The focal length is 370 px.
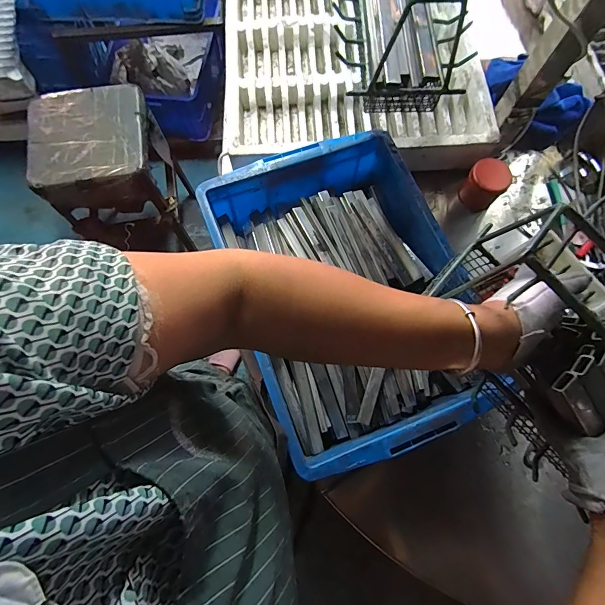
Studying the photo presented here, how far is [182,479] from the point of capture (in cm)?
20.6

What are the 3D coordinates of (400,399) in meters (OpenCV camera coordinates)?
(0.158, 0.157, 0.601)

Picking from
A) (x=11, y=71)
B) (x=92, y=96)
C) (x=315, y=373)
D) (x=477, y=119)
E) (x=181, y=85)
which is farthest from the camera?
(x=181, y=85)

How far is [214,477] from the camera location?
22.9 centimetres

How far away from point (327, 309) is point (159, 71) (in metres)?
1.46

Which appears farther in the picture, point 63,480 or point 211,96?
point 211,96

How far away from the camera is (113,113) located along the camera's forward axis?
3.064 ft

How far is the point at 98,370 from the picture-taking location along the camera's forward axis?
18.3cm

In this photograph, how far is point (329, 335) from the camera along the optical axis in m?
0.28

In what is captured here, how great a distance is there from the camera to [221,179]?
2.034 feet

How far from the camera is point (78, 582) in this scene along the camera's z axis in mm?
167

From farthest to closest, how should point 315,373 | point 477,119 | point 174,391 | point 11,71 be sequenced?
1. point 11,71
2. point 477,119
3. point 315,373
4. point 174,391

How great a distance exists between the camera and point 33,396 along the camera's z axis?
148mm

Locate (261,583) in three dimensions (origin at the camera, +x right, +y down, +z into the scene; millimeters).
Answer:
(-26, 177, 235)

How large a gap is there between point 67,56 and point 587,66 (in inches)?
56.11

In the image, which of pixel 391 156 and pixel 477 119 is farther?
pixel 477 119

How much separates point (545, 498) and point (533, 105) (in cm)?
70.7

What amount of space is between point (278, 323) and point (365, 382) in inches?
13.91

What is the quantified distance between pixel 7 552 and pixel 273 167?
593 millimetres

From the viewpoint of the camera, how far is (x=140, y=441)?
213 millimetres

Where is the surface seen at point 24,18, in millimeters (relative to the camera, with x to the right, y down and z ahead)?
(-811, -831, 1090)

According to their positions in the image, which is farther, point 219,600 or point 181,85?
point 181,85

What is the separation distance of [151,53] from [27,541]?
1595 millimetres
